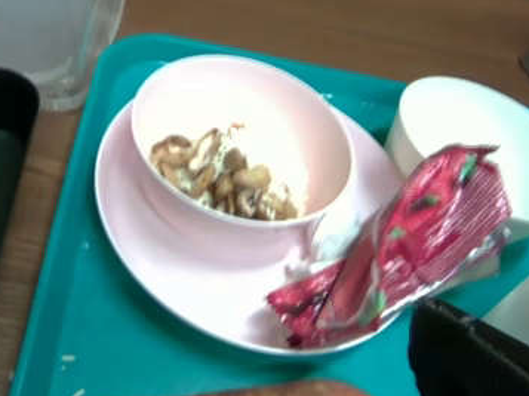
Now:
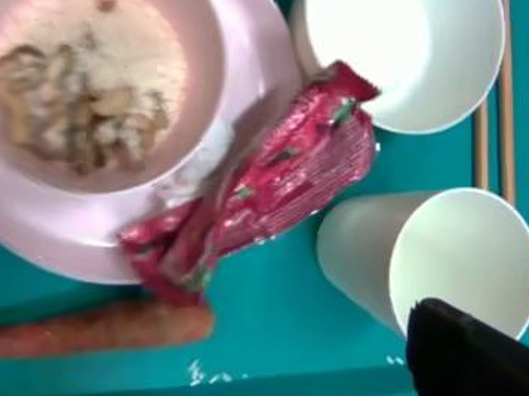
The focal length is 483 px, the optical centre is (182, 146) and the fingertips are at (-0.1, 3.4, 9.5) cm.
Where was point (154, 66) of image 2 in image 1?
[280, 169]
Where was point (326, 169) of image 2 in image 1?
[471, 215]
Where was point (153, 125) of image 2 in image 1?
[285, 208]
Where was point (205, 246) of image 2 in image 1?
[367, 290]
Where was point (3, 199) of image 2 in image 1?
[147, 258]
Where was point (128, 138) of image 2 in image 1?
[265, 211]
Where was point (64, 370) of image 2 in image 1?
out of view
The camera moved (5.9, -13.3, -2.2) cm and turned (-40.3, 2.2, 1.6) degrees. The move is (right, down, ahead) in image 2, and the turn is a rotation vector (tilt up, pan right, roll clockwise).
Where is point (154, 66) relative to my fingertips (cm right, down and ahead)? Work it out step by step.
In image 1: (280, 169)
Lens distortion: small
Corrected for the turn = (280, 169) rotated by (40.3, -2.2, -1.6) degrees = (278, -228)
Disparity in y = -228 - 66 = -294 px
Pixels from centre = -228 - 146 = -374 px
Depth = (focal length * move down - pixels from centre * move ahead) / disparity = (483 * (-13.3) - (-374) * (-2.2)) / (-294) = (-6423.9 - 822.8) / (-294) = -7246.7 / (-294) = 24.6 cm
Right of the camera = (x - centre x) * depth / focal length = (154 - 182) * 24.6 / 483 = -1.4 cm
Down from the camera = (y - centre y) * depth / focal length = (66 - 146) * 24.6 / 483 = -4.1 cm
Offset = (right, down, depth) - fingertips = (-1.4, -4.1, 24.6) - (-0.1, 3.4, 9.5) = (-1.3, -7.5, 15.1) cm
Between the fingers? no
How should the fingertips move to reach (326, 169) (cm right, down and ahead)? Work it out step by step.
In image 1: (471, 215)
Lens distortion: small
Corrected for the turn = (471, 215) rotated by (40.3, -2.2, -1.6) degrees = (490, -165)
Disparity in y = -165 - 169 = -334 px
Pixels from centre = -165 - 146 = -311 px
Depth = (focal length * move down - pixels from centre * move ahead) / disparity = (483 * (-13.3) - (-311) * (-2.2)) / (-334) = (-6423.9 - 684.2) / (-334) = -7108.1 / (-334) = 21.3 cm
Right of the camera = (x - centre x) * depth / focal length = (326 - 182) * 21.3 / 483 = 6.4 cm
Down from the camera = (y - centre y) * depth / focal length = (169 - 146) * 21.3 / 483 = 1.0 cm
Offset = (right, down, depth) - fingertips = (6.4, 1.0, 21.3) - (-0.1, 3.4, 9.5) = (6.5, -2.4, 11.8) cm
Between the fingers? no
